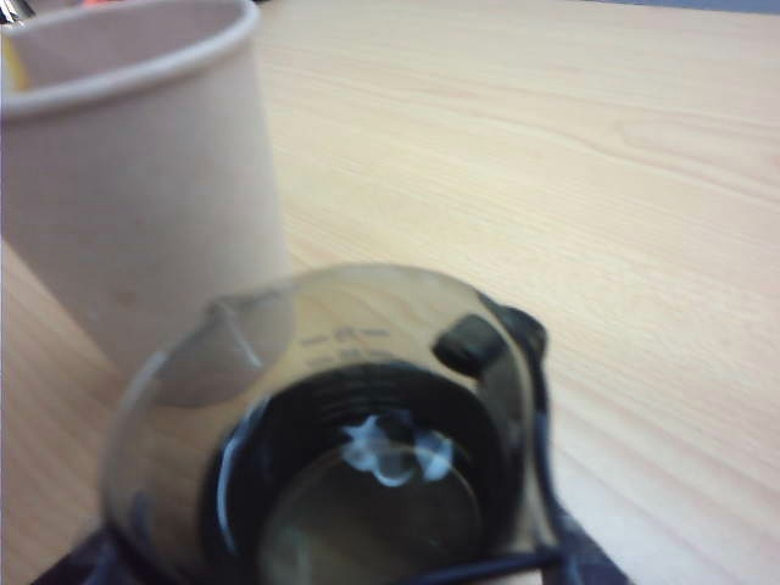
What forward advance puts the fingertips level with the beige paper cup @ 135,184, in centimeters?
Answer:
4.0
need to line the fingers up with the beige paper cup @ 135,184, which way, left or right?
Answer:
left
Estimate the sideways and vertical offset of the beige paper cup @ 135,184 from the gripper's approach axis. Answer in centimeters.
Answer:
4.3 left and 4.3 up
